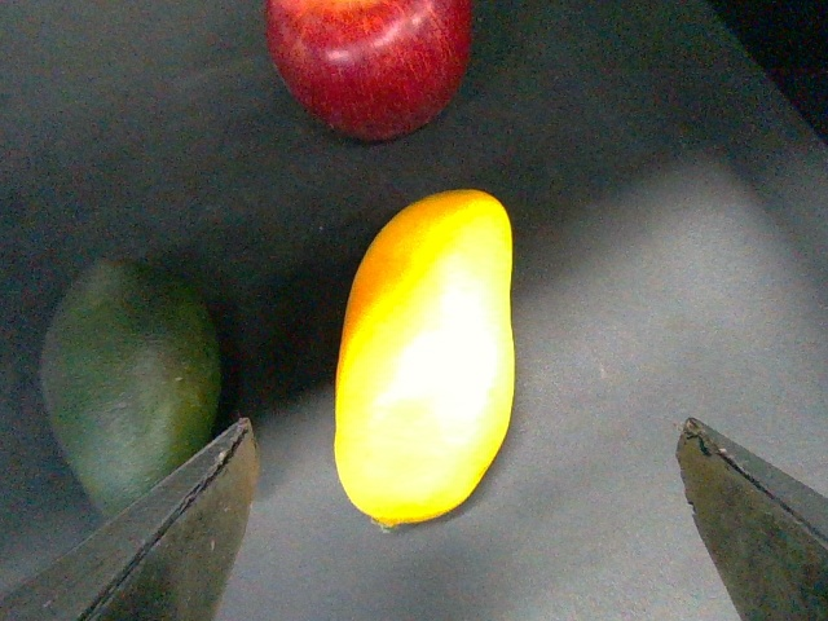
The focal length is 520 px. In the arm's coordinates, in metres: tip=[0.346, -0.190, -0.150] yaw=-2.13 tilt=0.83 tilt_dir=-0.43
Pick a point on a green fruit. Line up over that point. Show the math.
Green fruit: at (130, 382)
Spot straight below the gripper: (466, 448)
Error right in the picture: about -0.107 m
Error up in the picture: about 0.019 m
Picture right, in the arm's axes = (cos(yaw), sin(yaw)) = (cos(-2.13), sin(-2.13)) = (-0.531, -0.848)
Picture up, in the arm's axes = (-sin(yaw), cos(yaw)) = (0.848, -0.531)
Move = error right * picture right + error up * picture up = -0.107 * (-0.531, -0.848) + 0.019 * (0.848, -0.531) = (0.073, 0.081) m
Target = tip + move = (0.346, -0.190) + (0.073, 0.081) = (0.419, -0.109) m
Length of the move = sqrt(0.073^2 + 0.081^2) = 0.109 m
Lined up already (within 0.02 m)? 0.109 >= 0.02, so no
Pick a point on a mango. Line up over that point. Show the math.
Mango: at (426, 361)
Spot straight below the gripper: (466, 448)
Error right in the picture: about -0.012 m
Error up in the picture: about 0.025 m
Picture right, in the arm's axes = (cos(yaw), sin(yaw)) = (cos(-2.13), sin(-2.13)) = (-0.531, -0.848)
Picture up, in the arm's axes = (-sin(yaw), cos(yaw)) = (0.848, -0.531)
Move = error right * picture right + error up * picture up = -0.012 * (-0.531, -0.848) + 0.025 * (0.848, -0.531) = (0.028, -0.003) m
Target = tip + move = (0.346, -0.190) + (0.028, -0.003) = (0.374, -0.193) m
Length of the move = sqrt(0.028^2 + (-0.003)^2) = 0.028 m
Lined up already (within 0.02 m)? 0.028 >= 0.02, so no
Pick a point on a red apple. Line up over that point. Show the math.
Red apple: at (370, 57)
Spot straight below the gripper: (466, 448)
Error right in the picture: about -0.030 m
Error up in the picture: about 0.127 m
Picture right, in the arm's axes = (cos(yaw), sin(yaw)) = (cos(-2.13), sin(-2.13)) = (-0.531, -0.848)
Picture up, in the arm's axes = (-sin(yaw), cos(yaw)) = (0.848, -0.531)
Move = error right * picture right + error up * picture up = -0.030 * (-0.531, -0.848) + 0.127 * (0.848, -0.531) = (0.124, -0.042) m
Target = tip + move = (0.346, -0.190) + (0.124, -0.042) = (0.470, -0.232) m
Length of the move = sqrt(0.124^2 + (-0.042)^2) = 0.131 m
Lined up already (within 0.02 m)? 0.131 >= 0.02, so no
